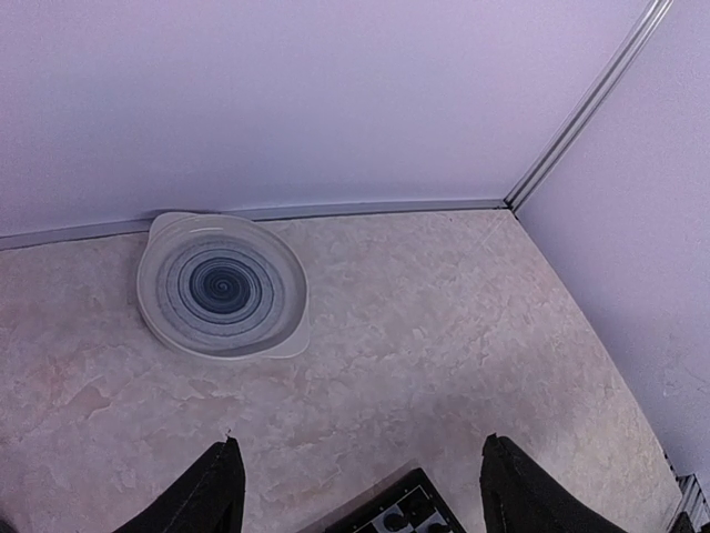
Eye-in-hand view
<question>Can you tell if the point at (227, 242) is closer to the camera than the point at (411, 303)? Yes or no?</question>
<answer>Yes</answer>
<question>Calculate the distance from the point at (149, 374) to the point at (156, 482). Reply in plain English.</question>
<answer>Around 10.2cm, point to point.</answer>
<question>What's the camera's distance to the point at (156, 482)? Reply in plain English.</question>
<answer>Somewhere near 26.7cm.</answer>
